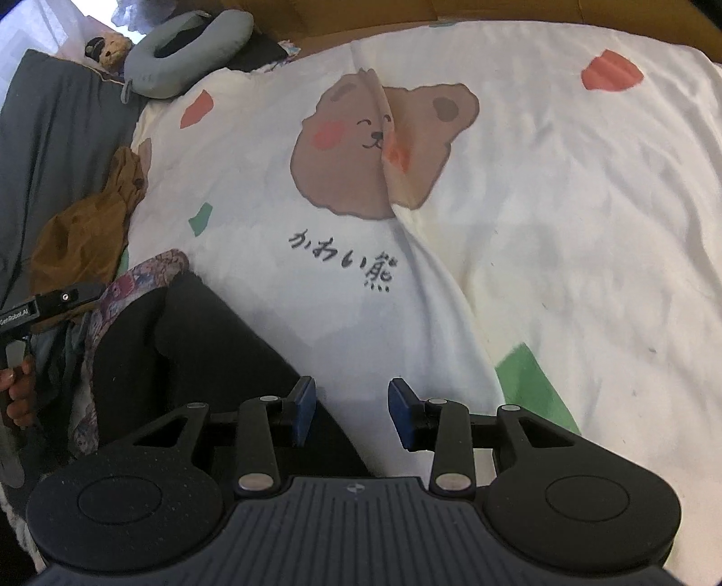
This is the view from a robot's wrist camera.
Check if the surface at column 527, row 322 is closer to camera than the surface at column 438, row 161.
yes
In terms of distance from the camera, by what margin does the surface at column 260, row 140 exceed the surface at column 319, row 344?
The surface at column 260, row 140 is farther by 141 millimetres.
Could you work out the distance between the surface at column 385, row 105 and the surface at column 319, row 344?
About 220 millimetres apart.
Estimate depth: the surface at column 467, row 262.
192 millimetres, roughly.
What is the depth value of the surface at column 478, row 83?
241 millimetres, roughly.
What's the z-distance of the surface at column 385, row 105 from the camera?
Estimated at 268 millimetres.
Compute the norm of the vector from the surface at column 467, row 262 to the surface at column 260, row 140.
My estimate is 312 millimetres.
